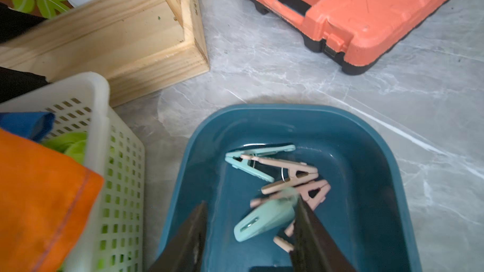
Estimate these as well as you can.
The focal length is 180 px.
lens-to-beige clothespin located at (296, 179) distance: 18 cm
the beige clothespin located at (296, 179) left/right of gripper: right
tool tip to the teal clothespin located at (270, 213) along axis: 4 cm
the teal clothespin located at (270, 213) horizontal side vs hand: right
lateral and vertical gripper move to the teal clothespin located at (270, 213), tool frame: right by 2 cm, then down by 6 cm
